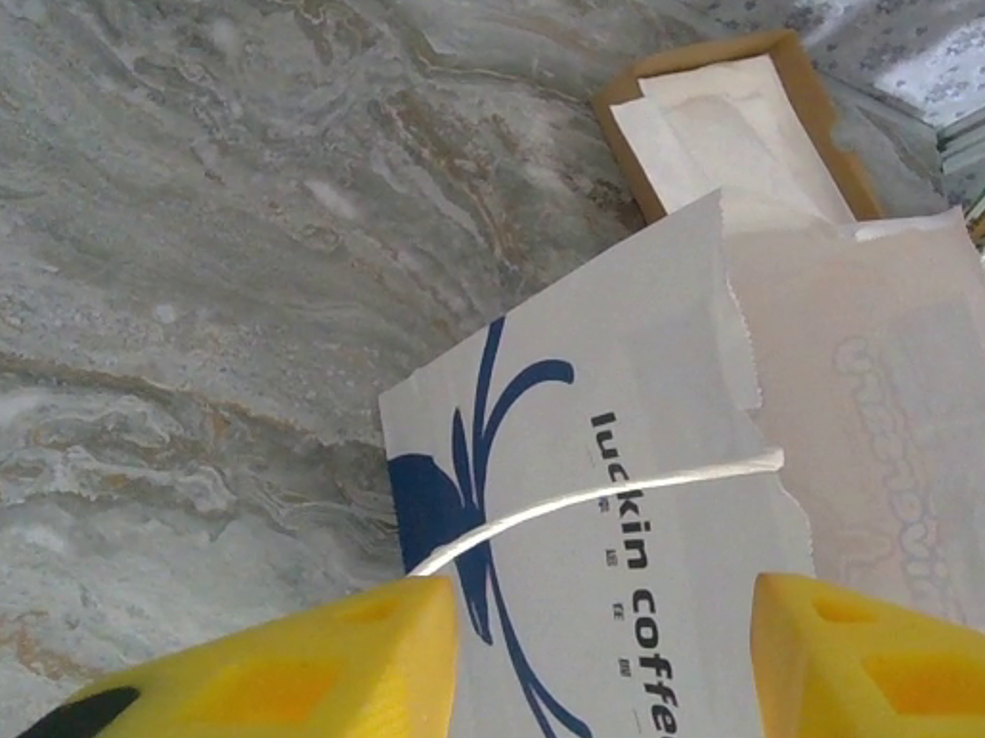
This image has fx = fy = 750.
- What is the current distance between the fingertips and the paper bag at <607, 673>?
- 180 millimeters
